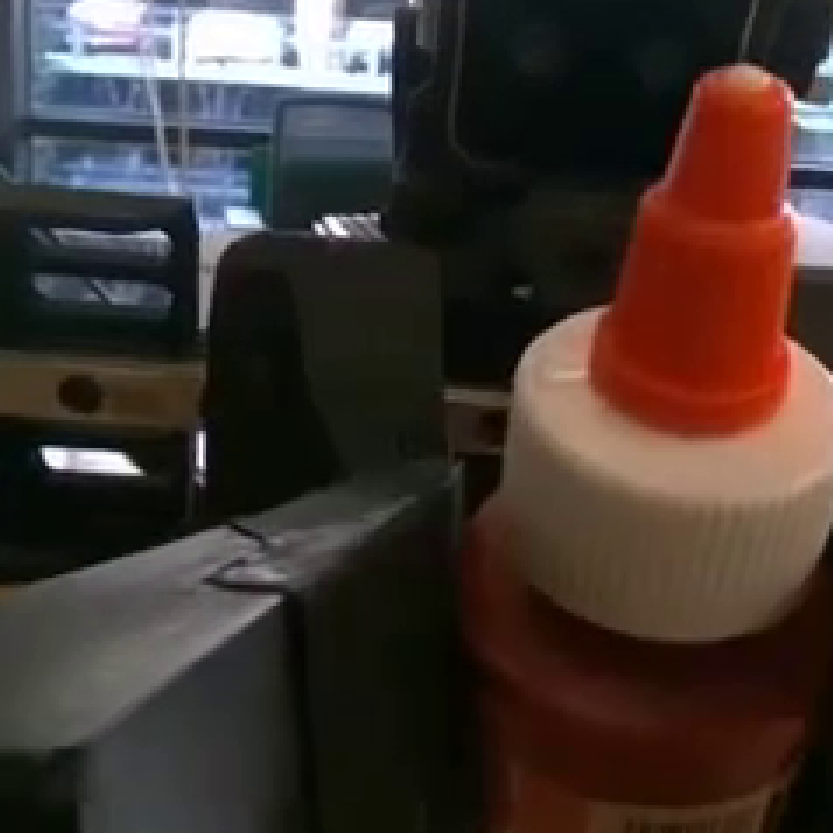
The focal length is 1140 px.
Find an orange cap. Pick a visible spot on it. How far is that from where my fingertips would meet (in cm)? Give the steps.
Where the fingertips would meet: pixel (656, 507), depth ≈ 10.9 cm
Orange cap: pixel (691, 334), depth ≈ 8.4 cm
Ahead = object depth - fingertip depth = 8.4 - 10.9 = -2.5 cm
Right of the fingertips ≈ 0.0 cm
Down from the fingertips ≈ -1.7 cm
Distance = √(ahead² + right² + down²) = √((-2.5)² + 0.0² + (-1.7)²) = 3.0 cm
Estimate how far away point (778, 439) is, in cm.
8.7
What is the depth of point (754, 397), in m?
0.086
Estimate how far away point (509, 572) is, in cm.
9.5
